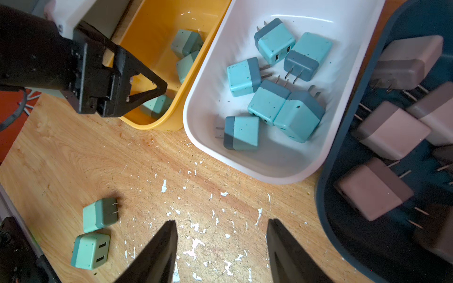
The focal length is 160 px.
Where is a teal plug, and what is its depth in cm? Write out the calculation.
Location: (101, 211)
Edges: (95, 201), (103, 227)
Size in pixels = √((103 - 95)² + (227 - 201)²) = 27 px
Real size ≈ 4.1 cm
Depth = focal length × real size / size in pixels = 160 × 4.1 / 27 = 24.3 cm
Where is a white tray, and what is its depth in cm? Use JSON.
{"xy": [285, 160], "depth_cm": 20.9}
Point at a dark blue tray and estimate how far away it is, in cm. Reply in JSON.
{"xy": [376, 246], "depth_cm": 16.4}
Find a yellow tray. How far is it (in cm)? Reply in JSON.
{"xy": [161, 18], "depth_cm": 30.9}
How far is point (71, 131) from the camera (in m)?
0.365
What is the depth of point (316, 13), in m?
0.221
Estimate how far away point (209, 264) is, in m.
0.212
